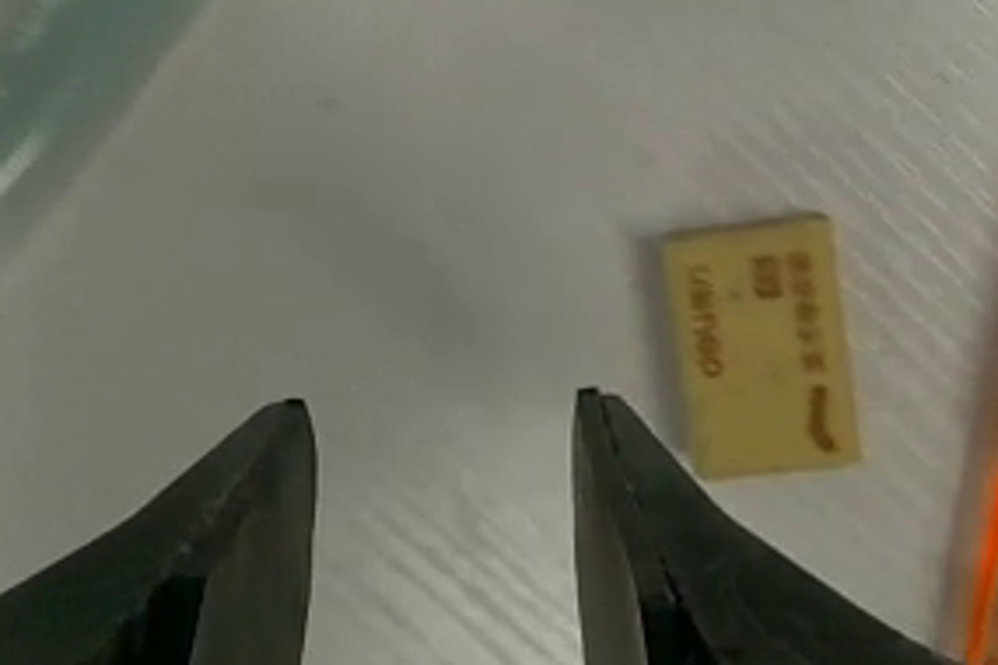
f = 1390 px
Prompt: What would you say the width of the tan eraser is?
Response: about 2.3cm

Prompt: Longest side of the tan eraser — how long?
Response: about 3.3cm

